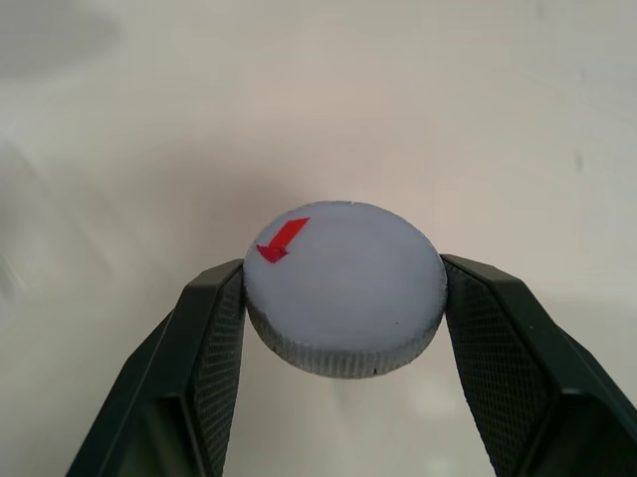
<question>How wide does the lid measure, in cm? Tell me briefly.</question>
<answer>Looks like 4.6 cm.</answer>
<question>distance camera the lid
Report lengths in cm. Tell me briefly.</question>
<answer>Roughly 8.6 cm.</answer>
